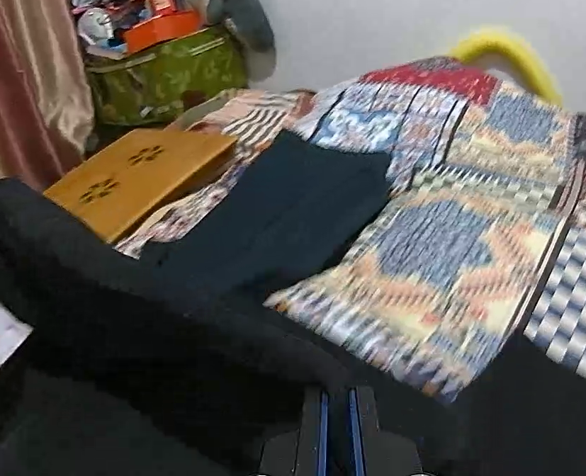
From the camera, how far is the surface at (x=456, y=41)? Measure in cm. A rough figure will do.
132
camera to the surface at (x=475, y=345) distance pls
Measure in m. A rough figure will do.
0.30
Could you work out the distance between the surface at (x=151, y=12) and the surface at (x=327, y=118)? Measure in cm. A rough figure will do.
115
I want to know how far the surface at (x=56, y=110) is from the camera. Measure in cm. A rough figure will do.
158
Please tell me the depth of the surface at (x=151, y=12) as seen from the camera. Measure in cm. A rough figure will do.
144
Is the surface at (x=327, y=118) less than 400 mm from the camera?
No.
